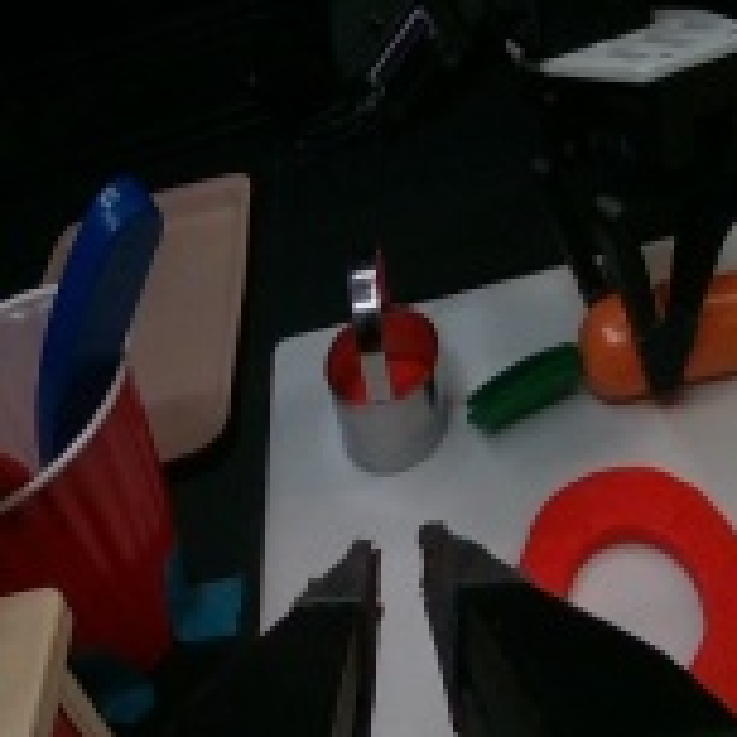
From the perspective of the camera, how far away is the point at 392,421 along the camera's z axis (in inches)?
12.95

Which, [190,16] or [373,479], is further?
[190,16]

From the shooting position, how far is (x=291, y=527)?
33.9cm

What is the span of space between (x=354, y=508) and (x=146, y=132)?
35.5 cm

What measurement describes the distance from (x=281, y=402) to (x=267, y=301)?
0.070m

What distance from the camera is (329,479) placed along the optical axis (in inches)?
13.81

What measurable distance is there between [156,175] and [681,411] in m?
0.390

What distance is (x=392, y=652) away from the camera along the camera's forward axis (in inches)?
11.46

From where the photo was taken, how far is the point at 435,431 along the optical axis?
13.47 inches

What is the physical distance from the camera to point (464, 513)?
0.322 m

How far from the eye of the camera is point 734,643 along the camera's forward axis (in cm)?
25.5

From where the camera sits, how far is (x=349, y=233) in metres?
0.464

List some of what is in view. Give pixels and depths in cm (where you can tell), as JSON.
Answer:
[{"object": "carrot", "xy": [724, 329], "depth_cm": 31.9}, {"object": "small metal cup", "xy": [387, 392]}]

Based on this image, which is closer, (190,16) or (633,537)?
(633,537)

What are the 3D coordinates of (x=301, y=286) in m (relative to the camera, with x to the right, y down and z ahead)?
(-0.039, -0.035, 0.444)

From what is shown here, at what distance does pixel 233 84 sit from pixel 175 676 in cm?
41.0

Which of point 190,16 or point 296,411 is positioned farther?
point 190,16

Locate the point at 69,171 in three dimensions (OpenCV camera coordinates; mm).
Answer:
(-228, -112, 591)
